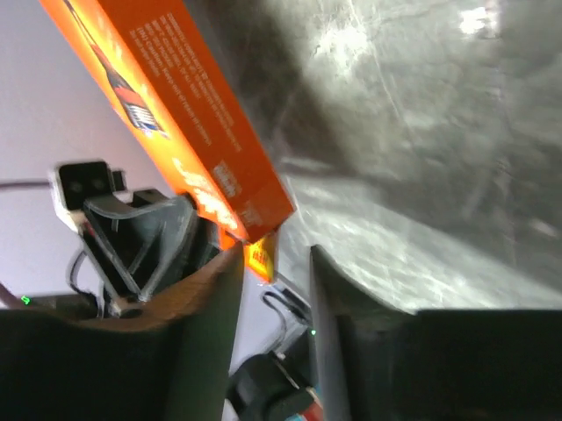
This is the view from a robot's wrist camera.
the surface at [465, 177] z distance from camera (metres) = 0.098
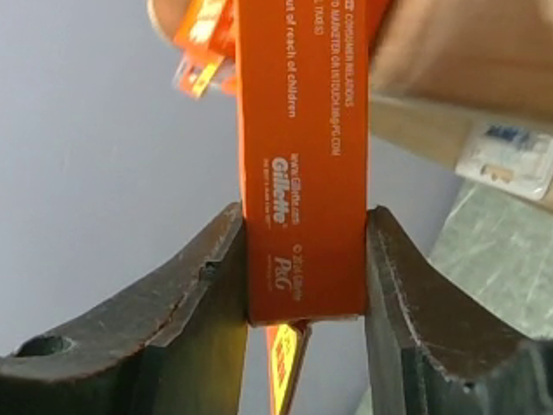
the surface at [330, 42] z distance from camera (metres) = 0.122
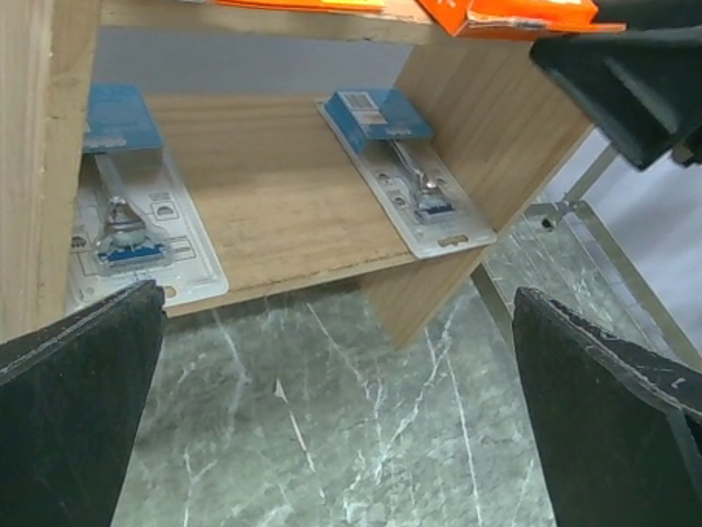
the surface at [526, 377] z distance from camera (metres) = 0.137
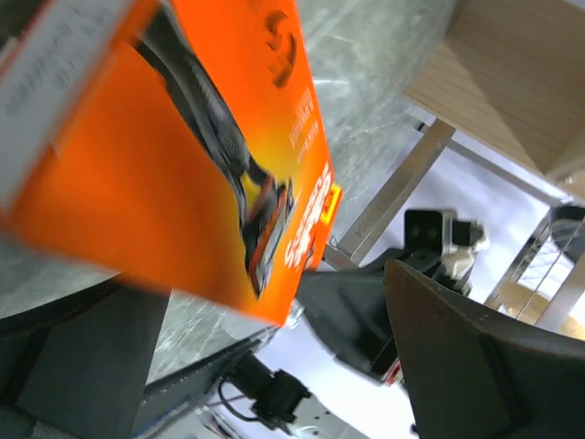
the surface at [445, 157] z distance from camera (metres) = 0.943
